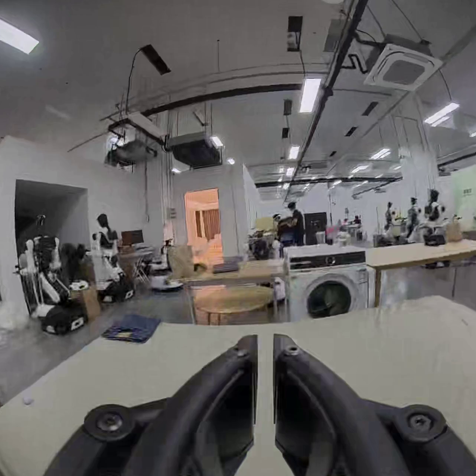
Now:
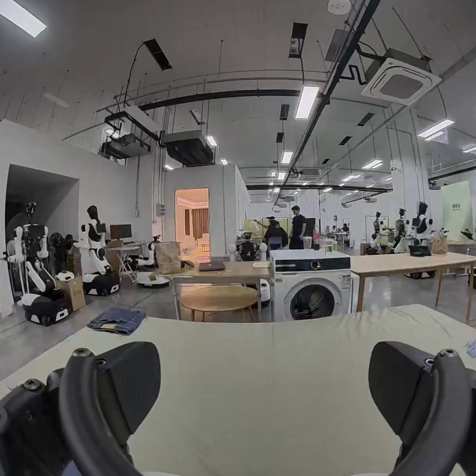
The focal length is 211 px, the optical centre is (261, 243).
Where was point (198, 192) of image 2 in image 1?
[207, 193]
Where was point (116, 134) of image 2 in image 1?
[120, 141]
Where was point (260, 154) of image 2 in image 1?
[267, 151]
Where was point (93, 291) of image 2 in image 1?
[108, 298]
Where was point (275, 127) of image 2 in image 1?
[280, 123]
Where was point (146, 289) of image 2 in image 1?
[161, 293]
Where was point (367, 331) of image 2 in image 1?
[385, 326]
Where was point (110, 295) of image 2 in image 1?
[125, 302]
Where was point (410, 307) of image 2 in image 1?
[427, 299]
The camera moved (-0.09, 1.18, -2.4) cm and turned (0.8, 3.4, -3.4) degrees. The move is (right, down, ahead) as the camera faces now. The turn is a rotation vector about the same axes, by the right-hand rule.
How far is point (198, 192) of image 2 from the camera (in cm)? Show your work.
In image 1: (207, 193)
Lens distortion: small
Corrected for the turn = (207, 193) rotated by (-0.8, -3.4, 3.4) degrees = (197, 192)
Shift in x = 197 - 198 = -1 px, too small to triangulate
Depth by eye ~ 644.1 cm
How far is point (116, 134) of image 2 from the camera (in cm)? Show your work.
In image 1: (120, 141)
Lens distortion: too large to triangulate
Depth by eye ~ 423.8 cm
